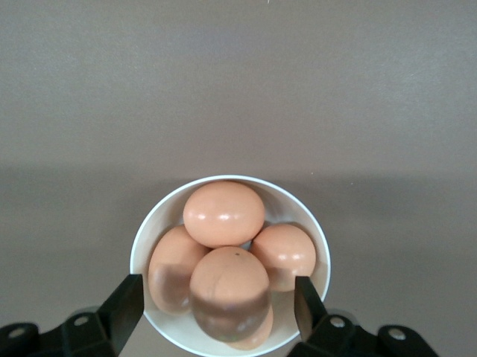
What do the fingertips have to move, sideways, up/down and forward/back, to reach the round white bowl located at (166, 216)?
A: left: 3.5 cm, then down: 3.4 cm, then forward: 2.2 cm
B: right: 3.5 cm, then down: 3.4 cm, then forward: 2.2 cm
C: right: 3.5 cm, then up: 3.4 cm, then forward: 2.2 cm
D: left: 3.5 cm, then up: 3.4 cm, then forward: 2.2 cm
-> D
depth of the topmost smooth orange-brown egg located at (229, 291)
A: 29.3 cm
B: 20.5 cm
C: 14.3 cm
-> C
For the topmost smooth orange-brown egg located at (229, 291), what's the left/right correction for the gripper?
-> right: 0.5 cm
